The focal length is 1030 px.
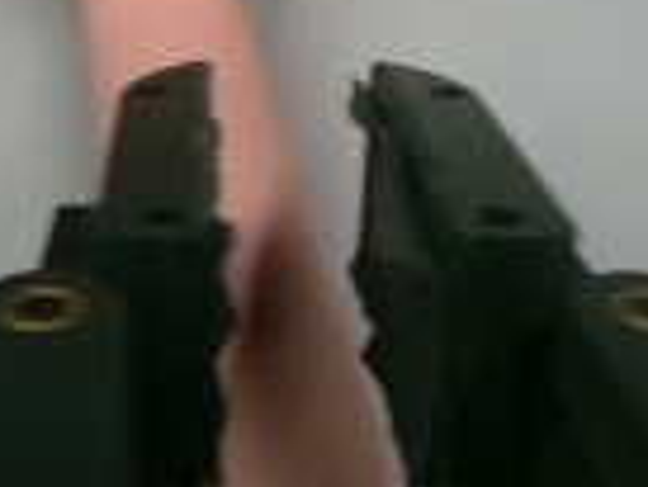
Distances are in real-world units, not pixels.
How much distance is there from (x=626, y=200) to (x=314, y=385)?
6.0cm

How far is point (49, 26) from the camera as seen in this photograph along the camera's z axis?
155 mm

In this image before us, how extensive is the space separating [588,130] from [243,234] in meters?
0.061

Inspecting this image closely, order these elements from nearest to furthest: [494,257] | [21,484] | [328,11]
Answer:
[21,484] → [494,257] → [328,11]

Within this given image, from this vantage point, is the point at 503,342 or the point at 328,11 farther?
the point at 328,11

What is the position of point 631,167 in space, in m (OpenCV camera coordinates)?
(0.042, -0.011, 0.145)

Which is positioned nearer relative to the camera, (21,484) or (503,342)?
(21,484)

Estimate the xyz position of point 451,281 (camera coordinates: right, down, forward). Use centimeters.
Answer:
(1.0, 0.3, 8.2)

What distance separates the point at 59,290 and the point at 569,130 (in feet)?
0.298

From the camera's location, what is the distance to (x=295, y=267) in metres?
0.109

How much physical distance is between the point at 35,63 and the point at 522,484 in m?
0.101

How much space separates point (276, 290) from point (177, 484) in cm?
2.7

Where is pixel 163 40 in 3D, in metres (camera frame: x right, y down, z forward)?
(-0.020, -0.025, 0.125)

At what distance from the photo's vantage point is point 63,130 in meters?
0.149

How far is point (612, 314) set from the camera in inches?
3.05

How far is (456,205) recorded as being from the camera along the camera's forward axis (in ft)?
0.277

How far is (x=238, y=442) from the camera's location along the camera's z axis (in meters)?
0.103

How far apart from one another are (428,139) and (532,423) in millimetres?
27

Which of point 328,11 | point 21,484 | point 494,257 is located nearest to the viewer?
point 21,484

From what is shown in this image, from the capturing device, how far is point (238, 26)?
0.127 metres

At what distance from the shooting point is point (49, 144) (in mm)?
149

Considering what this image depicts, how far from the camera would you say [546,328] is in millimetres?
83
